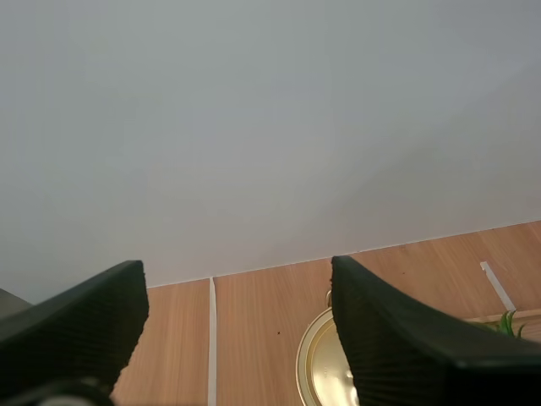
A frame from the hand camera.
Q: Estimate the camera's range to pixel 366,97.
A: 0.352 metres
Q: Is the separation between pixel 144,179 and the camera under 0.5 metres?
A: Yes
